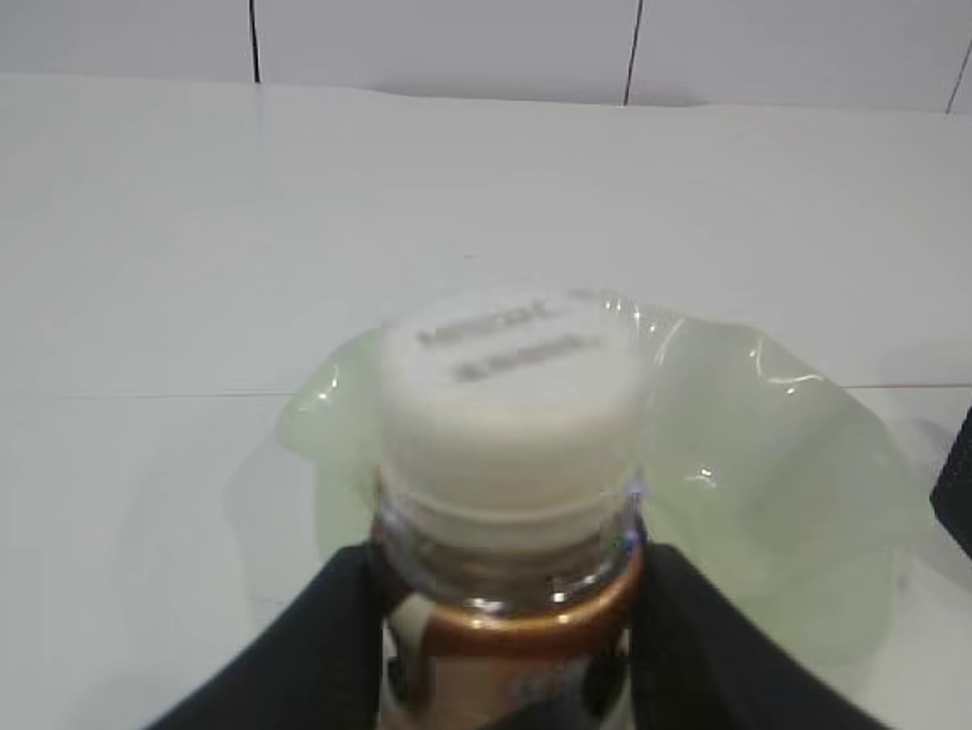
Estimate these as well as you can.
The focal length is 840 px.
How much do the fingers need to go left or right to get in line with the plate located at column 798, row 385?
The sideways correction needed to align the end effector with the plate located at column 798, row 385 is 11.9 centimeters to the right.
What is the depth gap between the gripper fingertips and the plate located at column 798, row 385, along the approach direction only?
To be level with the plate located at column 798, row 385, the gripper must still advance 21.5 centimeters.
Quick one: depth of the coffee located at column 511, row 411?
Along the camera's viewing axis, the coffee located at column 511, row 411 is 8.3 centimeters out.
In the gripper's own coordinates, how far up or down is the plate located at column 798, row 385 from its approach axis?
The up/down move of the end effector in its own frame that lines it up with the plate located at column 798, row 385 is 5.0 centimeters down.
